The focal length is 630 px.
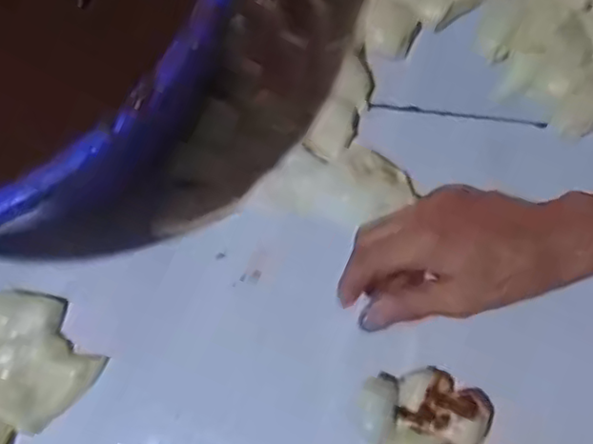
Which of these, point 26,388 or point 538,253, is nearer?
point 538,253

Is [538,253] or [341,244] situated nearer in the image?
[538,253]

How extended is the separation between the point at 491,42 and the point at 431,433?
11.70 inches

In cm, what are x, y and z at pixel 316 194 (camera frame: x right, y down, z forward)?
(1.7, -1.8, 45.8)

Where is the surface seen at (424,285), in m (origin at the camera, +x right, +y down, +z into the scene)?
(0.075, 0.037, 0.352)

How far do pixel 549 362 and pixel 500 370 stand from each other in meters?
0.036

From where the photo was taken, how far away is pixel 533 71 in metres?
0.462

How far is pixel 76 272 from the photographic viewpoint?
1.524ft

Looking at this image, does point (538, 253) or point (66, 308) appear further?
point (66, 308)

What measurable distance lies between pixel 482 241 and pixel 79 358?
0.952 feet

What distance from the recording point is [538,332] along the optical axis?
442mm

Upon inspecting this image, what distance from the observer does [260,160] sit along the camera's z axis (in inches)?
18.43

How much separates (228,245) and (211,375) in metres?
0.094

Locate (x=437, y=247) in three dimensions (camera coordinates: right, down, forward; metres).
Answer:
(0.080, 0.015, 0.344)

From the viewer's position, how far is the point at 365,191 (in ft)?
1.489

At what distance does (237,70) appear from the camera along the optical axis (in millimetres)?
477

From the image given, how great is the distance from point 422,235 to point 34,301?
0.924 feet

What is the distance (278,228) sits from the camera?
0.462 meters

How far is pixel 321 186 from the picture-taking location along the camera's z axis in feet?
1.504

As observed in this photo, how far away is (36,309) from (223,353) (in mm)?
132

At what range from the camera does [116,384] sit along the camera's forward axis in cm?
44.5
